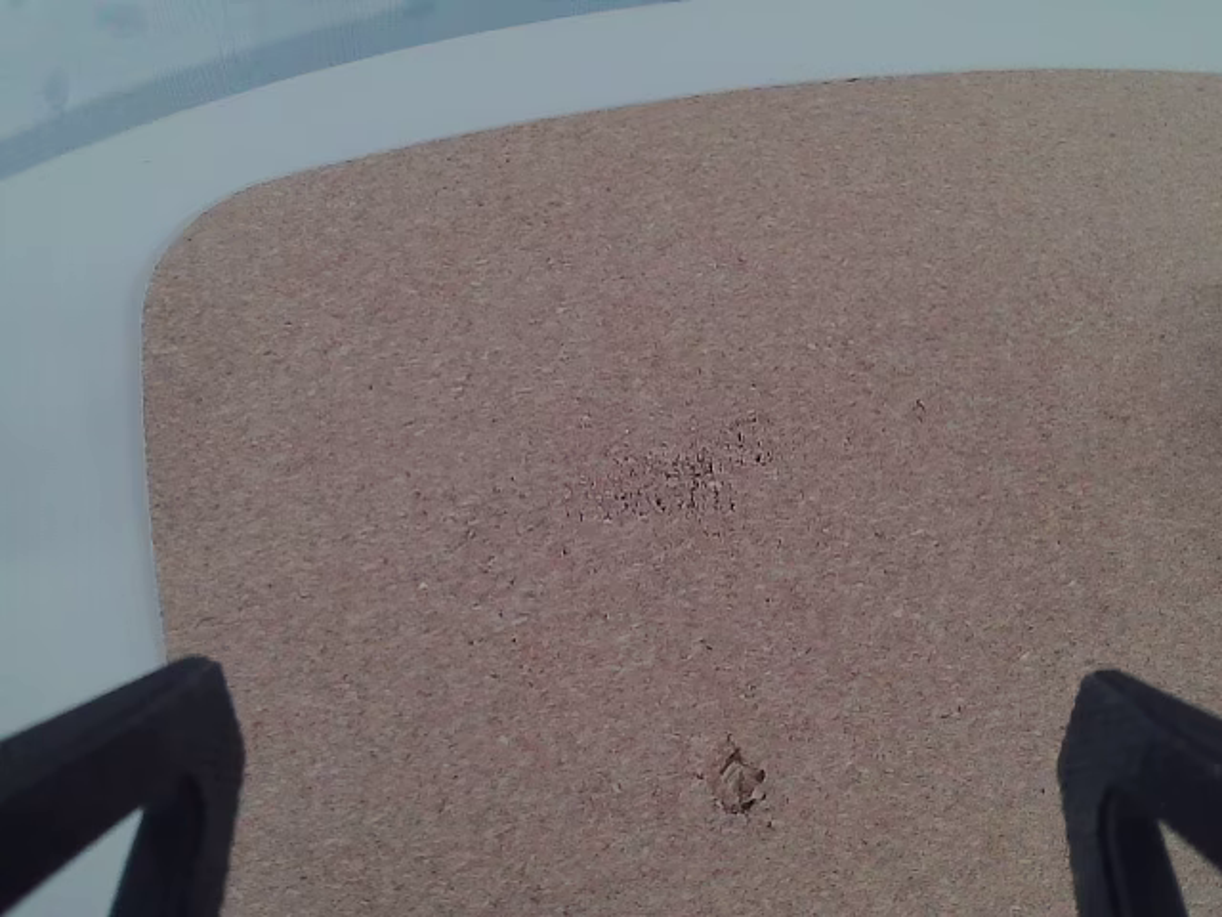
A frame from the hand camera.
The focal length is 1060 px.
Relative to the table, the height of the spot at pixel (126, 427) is 0.0 cm.
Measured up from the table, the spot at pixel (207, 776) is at 13.1 cm.
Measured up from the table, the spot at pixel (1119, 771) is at 14.0 cm.
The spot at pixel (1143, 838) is 13.7 cm above the table.
